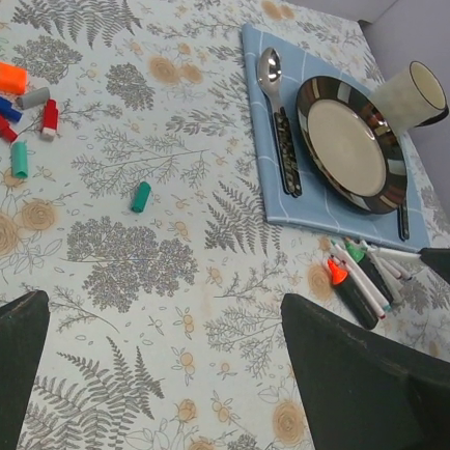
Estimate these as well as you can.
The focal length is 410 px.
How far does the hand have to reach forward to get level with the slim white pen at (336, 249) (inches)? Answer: 10.0 inches.
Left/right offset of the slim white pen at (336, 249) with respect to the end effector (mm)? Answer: 214 millimeters right.
